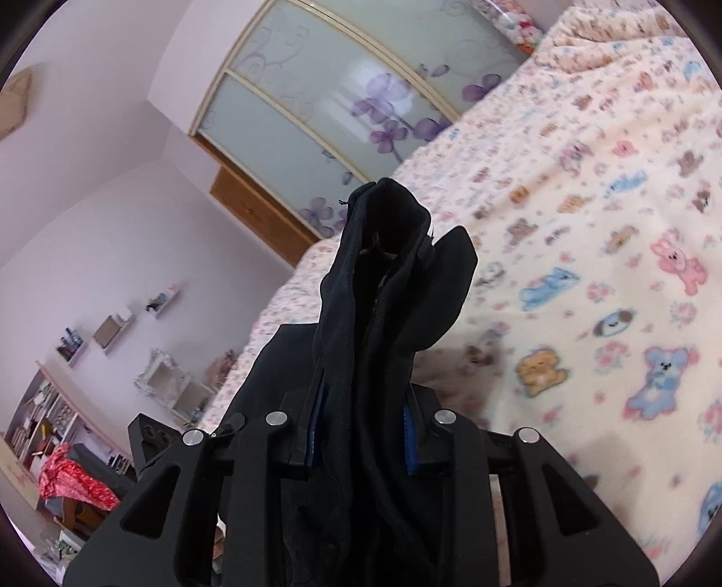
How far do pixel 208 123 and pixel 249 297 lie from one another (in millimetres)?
1976

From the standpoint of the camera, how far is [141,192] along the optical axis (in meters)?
2.456

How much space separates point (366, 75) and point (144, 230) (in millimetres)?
2744

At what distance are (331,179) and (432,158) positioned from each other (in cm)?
145.2

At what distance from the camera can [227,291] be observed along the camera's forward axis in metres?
2.849

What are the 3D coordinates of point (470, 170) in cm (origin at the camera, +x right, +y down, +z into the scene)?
(21.8, -24.7, 48.7)

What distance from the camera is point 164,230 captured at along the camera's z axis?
2.563 metres

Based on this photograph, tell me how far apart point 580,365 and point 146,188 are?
155.16 inches

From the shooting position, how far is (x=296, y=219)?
2475 mm

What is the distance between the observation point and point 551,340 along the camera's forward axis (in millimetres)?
145

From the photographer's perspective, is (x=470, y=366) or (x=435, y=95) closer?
(x=470, y=366)

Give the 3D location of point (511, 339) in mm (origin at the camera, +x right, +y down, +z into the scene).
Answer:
(107, 32, 176)

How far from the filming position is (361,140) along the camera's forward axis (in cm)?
186.3

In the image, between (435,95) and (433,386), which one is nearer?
(433,386)

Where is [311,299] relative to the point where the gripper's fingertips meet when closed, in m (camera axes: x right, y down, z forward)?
(-0.153, -0.021, 0.716)

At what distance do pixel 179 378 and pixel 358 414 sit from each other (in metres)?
2.459

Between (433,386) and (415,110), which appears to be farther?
(415,110)

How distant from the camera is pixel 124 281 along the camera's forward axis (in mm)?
2023

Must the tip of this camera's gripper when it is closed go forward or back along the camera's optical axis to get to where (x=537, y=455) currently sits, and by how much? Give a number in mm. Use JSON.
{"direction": "back", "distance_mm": 76}

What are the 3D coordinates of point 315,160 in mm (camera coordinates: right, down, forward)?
(-370, -1087, 2056)

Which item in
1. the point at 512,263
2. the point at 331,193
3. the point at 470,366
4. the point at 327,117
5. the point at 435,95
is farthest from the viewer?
the point at 331,193

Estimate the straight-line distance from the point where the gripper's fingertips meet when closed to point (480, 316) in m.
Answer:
0.136

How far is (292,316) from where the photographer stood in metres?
0.873

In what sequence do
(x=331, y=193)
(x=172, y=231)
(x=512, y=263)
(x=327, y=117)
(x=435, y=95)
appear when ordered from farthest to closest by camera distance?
(x=172, y=231)
(x=331, y=193)
(x=327, y=117)
(x=435, y=95)
(x=512, y=263)

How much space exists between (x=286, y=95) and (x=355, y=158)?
79.1 cm

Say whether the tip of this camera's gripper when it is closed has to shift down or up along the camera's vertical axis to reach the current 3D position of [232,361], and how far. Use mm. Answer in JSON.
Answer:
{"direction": "down", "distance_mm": 555}

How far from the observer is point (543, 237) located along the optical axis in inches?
8.22
